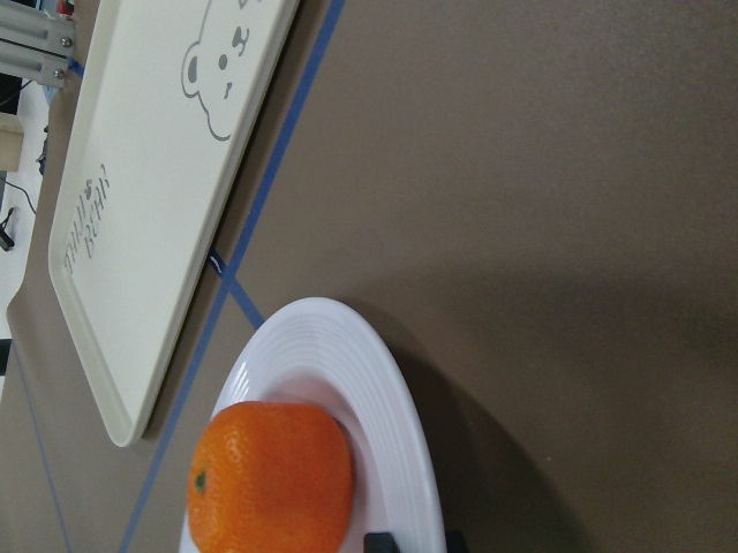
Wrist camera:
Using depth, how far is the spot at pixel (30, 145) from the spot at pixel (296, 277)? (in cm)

I get 109.0 cm.

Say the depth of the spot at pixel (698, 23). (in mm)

It's about 146 mm away.

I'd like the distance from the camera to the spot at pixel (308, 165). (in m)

It's about 0.265 m away.

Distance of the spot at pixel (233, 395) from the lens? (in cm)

The camera is 25.4 cm from the spot at pixel (233, 395).

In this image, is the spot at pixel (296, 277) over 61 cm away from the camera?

Nope

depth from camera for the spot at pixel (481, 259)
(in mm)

Somewhere near 194 mm.

